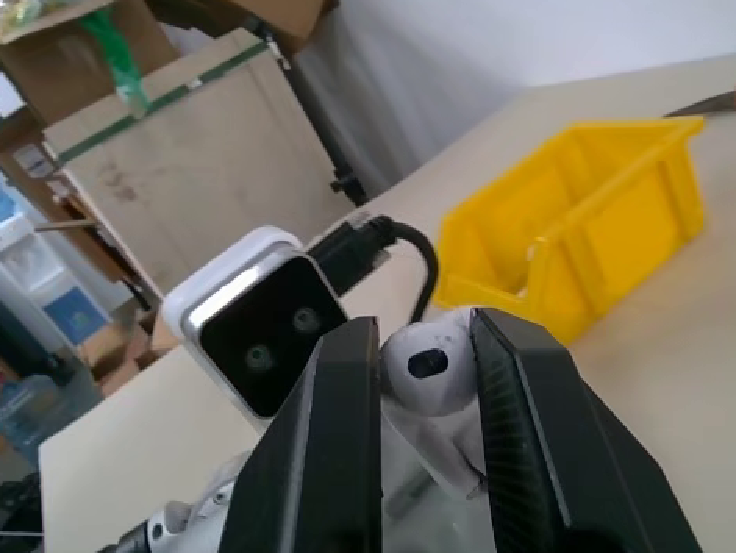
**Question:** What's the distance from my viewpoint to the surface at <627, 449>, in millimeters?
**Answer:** approx. 65 mm

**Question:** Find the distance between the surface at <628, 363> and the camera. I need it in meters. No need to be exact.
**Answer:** approx. 0.34 m

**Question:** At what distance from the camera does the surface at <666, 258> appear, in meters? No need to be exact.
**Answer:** approx. 0.40 m

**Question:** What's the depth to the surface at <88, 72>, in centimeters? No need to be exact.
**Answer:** approx. 90 cm

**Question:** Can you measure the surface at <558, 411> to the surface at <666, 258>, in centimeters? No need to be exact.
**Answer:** approx. 38 cm

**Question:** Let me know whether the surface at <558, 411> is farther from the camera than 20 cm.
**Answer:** no

